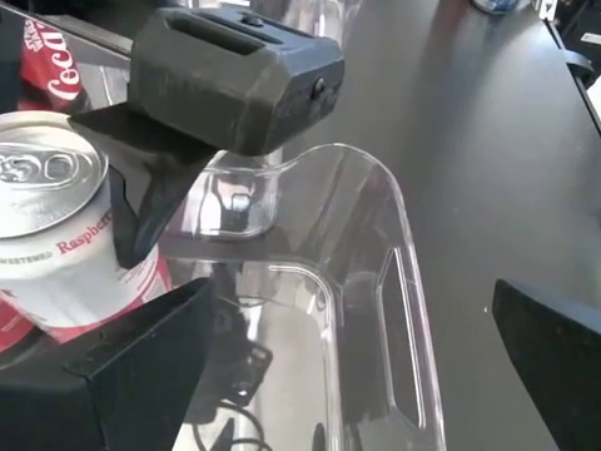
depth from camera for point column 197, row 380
Relative to the camera, point column 197, row 380 sits at a depth of 0.096 meters.
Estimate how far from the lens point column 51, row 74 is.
Judging by eye, point column 51, row 74 is 0.281 meters from the camera.
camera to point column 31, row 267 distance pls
The distance between the lens and point column 31, row 267 is 0.136 meters.
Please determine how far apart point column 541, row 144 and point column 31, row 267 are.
Measured in 3D, the distance from point column 541, row 144 to point column 31, row 267 is 0.393 meters.
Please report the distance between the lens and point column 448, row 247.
Looking through the camera, point column 448, row 247 is about 0.287 meters away.
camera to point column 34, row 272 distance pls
Point column 34, row 272 appears at a camera distance of 0.137 meters.
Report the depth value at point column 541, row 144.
The camera sees point column 541, row 144 at a depth of 0.361 meters.
